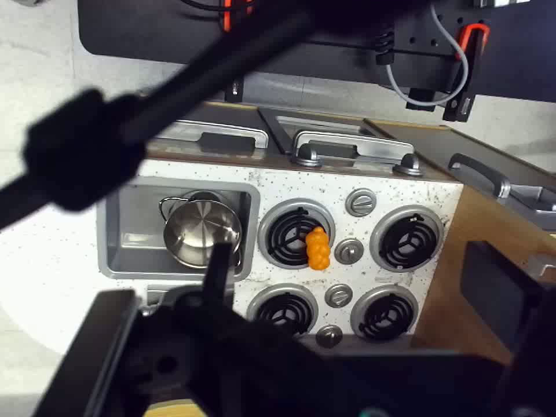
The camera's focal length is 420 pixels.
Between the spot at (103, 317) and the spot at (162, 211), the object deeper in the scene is the spot at (162, 211).
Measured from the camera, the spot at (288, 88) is 120.9 centimetres away.
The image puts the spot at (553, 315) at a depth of 10.3 centimetres.
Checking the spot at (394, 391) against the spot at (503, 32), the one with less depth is the spot at (394, 391).
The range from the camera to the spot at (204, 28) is 58.4 centimetres.
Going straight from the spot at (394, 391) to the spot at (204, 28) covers 59.0 centimetres.
